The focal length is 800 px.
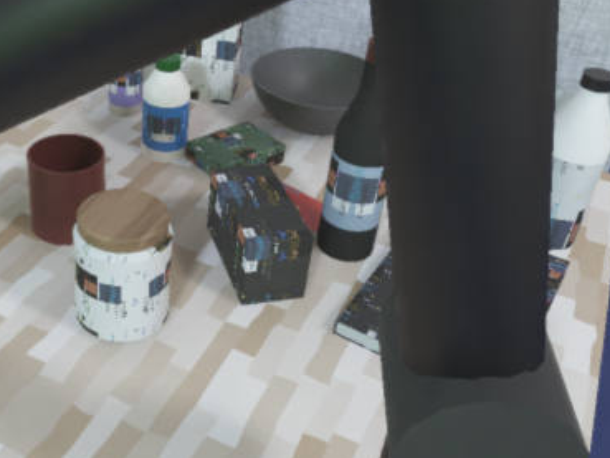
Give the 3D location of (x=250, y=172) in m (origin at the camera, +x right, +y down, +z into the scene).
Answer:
(-0.056, -0.058, 0.821)

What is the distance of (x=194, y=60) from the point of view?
105.8cm

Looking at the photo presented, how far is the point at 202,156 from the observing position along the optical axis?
93.9 cm

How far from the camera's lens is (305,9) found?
1417mm

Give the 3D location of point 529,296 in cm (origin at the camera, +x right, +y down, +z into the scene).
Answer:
(9.8, 2.9, 37.9)

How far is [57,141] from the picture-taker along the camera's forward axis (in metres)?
0.808

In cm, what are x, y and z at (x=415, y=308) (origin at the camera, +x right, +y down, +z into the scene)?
(5.0, 3.6, 39.0)

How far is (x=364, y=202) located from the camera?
31.63 inches

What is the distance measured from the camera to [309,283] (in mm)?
809

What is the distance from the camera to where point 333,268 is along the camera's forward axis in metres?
0.834

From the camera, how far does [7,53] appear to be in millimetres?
296

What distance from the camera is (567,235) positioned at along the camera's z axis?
877 mm
